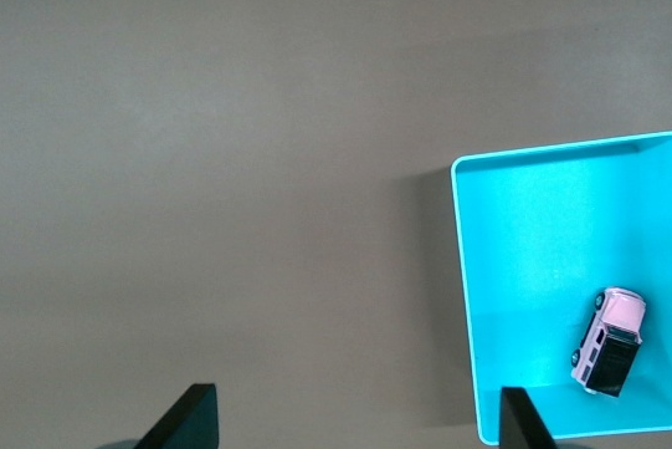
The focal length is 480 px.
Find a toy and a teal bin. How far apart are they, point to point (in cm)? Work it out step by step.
Toy: at (604, 360), depth ≈ 56.0 cm
Teal bin: at (568, 220), depth ≈ 59.1 cm
Difference across the image ≈ 16.6 cm
Depth difference = 59.1 - 56.0 = 3.1 cm
Distance = √(difference across the image² + depth difference²) = √(16.6² + 3.1²) = 16.9 cm
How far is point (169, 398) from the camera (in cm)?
64.9
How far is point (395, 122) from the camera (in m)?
0.581
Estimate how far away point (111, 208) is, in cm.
61.3
